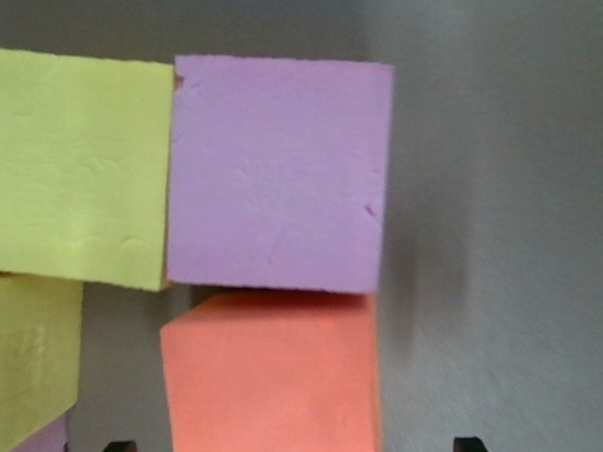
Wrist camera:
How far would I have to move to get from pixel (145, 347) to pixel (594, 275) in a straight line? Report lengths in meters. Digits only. 0.18
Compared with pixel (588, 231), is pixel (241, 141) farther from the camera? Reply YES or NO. NO
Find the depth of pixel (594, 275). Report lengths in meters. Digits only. 0.20
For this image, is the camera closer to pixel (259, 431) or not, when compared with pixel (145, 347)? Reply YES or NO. YES
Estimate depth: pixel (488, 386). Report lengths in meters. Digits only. 0.20
